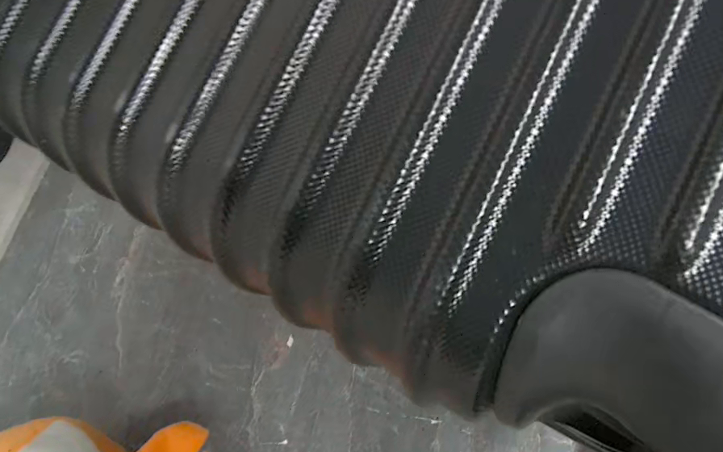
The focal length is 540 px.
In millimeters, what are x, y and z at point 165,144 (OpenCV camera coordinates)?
(-48, -20, 162)

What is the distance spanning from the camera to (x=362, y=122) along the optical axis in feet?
0.438

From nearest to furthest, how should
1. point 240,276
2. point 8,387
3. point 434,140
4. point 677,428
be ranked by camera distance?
1. point 677,428
2. point 434,140
3. point 240,276
4. point 8,387

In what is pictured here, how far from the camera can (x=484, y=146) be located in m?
0.115

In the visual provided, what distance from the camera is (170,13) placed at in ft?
0.552

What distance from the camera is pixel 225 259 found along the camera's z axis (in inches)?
6.24

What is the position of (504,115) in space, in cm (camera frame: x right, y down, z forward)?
(3.1, -2.3, 11.4)

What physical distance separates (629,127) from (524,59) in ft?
0.093

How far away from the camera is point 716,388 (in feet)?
0.276

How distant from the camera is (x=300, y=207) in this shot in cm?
13.9

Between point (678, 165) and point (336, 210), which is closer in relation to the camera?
point (678, 165)

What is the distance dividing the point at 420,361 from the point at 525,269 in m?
0.031

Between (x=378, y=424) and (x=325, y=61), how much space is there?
0.839 ft

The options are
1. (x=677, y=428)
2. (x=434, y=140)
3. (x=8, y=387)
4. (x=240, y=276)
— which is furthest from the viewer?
(x=8, y=387)

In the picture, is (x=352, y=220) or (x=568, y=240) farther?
(x=352, y=220)

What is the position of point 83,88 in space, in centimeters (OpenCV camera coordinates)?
(-7.4, -3.7, 17.9)

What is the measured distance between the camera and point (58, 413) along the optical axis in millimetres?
468

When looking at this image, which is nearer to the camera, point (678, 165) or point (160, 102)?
point (678, 165)

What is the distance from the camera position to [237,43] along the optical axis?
6.13 inches

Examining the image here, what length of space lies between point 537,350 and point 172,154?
0.351 feet

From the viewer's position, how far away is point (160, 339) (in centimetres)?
43.6

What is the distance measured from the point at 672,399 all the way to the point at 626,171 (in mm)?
41

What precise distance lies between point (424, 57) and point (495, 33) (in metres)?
0.018
